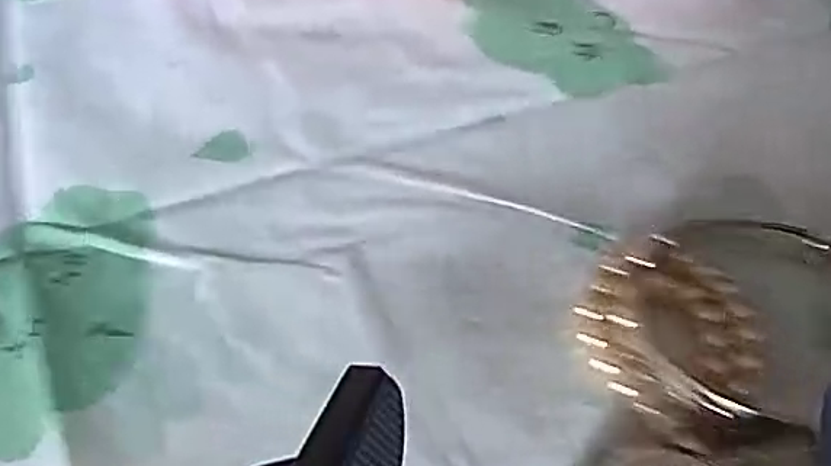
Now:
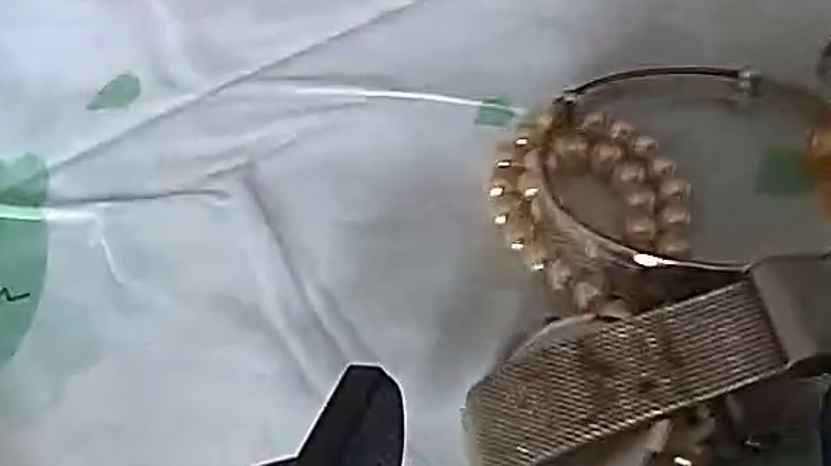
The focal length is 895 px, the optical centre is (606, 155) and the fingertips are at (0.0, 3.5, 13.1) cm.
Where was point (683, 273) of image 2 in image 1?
[758, 421]
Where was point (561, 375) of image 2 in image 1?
out of view
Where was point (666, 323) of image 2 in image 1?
[739, 462]
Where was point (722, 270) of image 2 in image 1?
[794, 424]
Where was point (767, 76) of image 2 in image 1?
out of view
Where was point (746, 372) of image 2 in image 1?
out of view
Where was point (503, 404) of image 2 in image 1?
out of view
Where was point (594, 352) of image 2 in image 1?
out of view
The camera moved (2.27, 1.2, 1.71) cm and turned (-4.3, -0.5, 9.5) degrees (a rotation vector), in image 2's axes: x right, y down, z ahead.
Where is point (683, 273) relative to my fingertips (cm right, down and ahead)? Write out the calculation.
In image 1: (758, 421)
Lens distortion: small
With the camera's turn undone = (758, 421) rotated by (4.3, 0.5, -9.5) degrees = (799, 321)
Shift in x = 799 − 683 = 116 px
Pixels from centre = 799 − 606 = 193 px
Depth = (focal length × move right − pixels from centre × move ahead) / shift = (895 × 2.27 − 193 × 1.71) / 116 = (2031.65 − 330.03) / 116 = 1701.62 / 116 = 14.7 cm
Right of the camera = (x − centre x) × depth / focal length = (683 − 606) × 14.7 / 895 = 1.3 cm
Down from the camera = (y − centre y) × depth / focal length = (273 − 155) × 14.7 / 895 = 1.9 cm
Offset = (right, down, depth) − fingertips = (1.3, 1.9, 14.7) − (0.0, 3.5, 13.1) = (1.3, -1.6, 1.6) cm
Between the fingers? no
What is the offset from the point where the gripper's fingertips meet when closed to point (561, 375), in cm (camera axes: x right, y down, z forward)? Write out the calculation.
In image 1: out of view, so can't triangulate
Depth ≈ 11.9 cm
Right of the camera = (x − centre x) × depth / focal length = (561 − 606) × 11.9 / 895 = -0.6 cm
Down from the camera = (y − centre y) × depth / focal length = (375 − 155) × 11.9 / 895 = 2.9 cm
Offset = (right, down, depth) − fingertips = (-0.6, 2.9, 11.9) − (0.0, 3.5, 13.1) = (-0.6, -0.6, -1.2) cm
Between the fingers? yes
